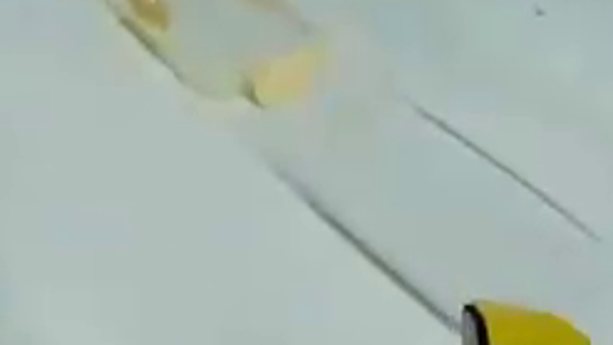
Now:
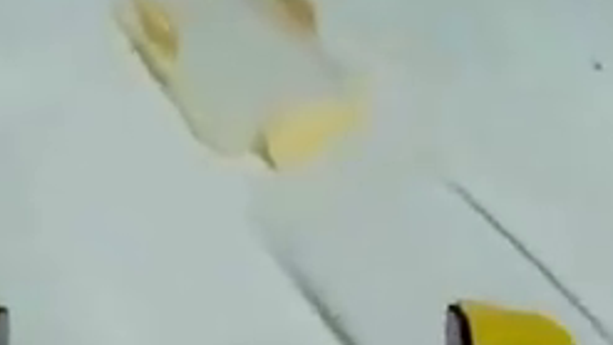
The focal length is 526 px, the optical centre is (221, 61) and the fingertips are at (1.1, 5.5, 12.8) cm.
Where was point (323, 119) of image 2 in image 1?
[302, 66]
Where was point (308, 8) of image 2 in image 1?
out of view
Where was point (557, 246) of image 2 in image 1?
[532, 158]
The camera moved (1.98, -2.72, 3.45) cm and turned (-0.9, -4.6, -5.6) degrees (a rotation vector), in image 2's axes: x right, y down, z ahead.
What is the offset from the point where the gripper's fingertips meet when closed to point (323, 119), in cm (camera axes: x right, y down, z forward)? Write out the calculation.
Same point in image 1: (302, 66)
Lens distortion: small
Corrected for the turn = (302, 66) rotated by (0.9, 4.6, 5.6) degrees = (345, 68)
Shift in y = 68 − 119 = -51 px
Pixels from centre = 68 − 61 = 7 px
Depth = (focal length × move down − pixels from centre × move ahead) ÷ shift = (526 × (-2.72) − 7 × 3.45) ÷ (-51) = (-1430.72 − 24.15) ÷ (-51) = -1454.87 ÷ (-51) = 28.5 cm
Right of the camera = (x − centre x) × depth ÷ focal length = (323 − 221) × 28.5 ÷ 526 = 5.5 cm
Down from the camera = (y − centre y) × depth ÷ focal length = (119 − 61) × 28.5 ÷ 526 = 3.1 cm
Offset = (right, down, depth) − fingertips = (5.5, 3.1, 28.5) − (1.1, 5.5, 12.8) = (4.4, -2.4, 15.7) cm
Between the fingers? no
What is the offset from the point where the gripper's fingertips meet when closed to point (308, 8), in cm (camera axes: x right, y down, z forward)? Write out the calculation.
Same point in image 1: out of view, so can't triangulate
Estimated depth ≈ 34.3 cm
Right of the camera = (x − centre x) × depth ÷ focal length = (308 − 221) × 34.3 ÷ 526 = 5.7 cm
Down from the camera = (y − centre y) × depth ÷ focal length = (8 − 61) × 34.3 ÷ 526 = -3.5 cm
Offset = (right, down, depth) − fingertips = (5.7, -3.5, 34.3) − (1.1, 5.5, 12.8) = (4.6, -9.0, 21.5) cm
Between the fingers? no
